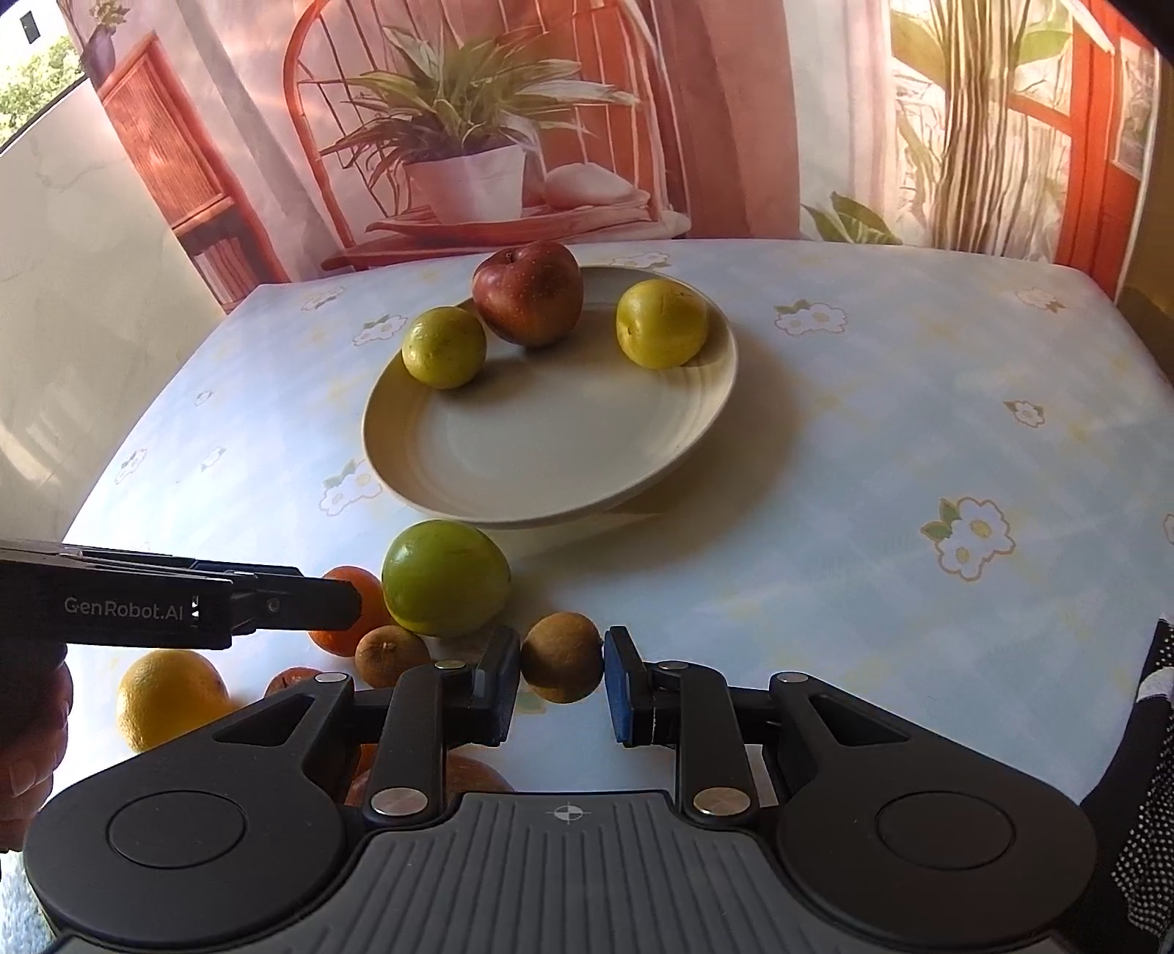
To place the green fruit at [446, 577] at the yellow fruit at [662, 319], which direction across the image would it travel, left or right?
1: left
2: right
2
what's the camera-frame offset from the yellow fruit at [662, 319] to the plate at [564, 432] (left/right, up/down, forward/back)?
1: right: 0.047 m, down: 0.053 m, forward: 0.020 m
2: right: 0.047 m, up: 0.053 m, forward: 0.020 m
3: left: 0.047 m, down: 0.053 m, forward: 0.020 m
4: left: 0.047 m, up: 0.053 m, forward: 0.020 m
3
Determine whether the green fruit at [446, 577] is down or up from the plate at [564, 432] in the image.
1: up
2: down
2
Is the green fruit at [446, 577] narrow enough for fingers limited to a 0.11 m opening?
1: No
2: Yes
2
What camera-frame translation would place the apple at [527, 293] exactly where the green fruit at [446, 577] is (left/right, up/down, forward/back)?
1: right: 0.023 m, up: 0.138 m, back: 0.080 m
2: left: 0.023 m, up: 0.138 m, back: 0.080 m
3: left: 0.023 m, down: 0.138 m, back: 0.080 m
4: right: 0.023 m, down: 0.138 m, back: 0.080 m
3
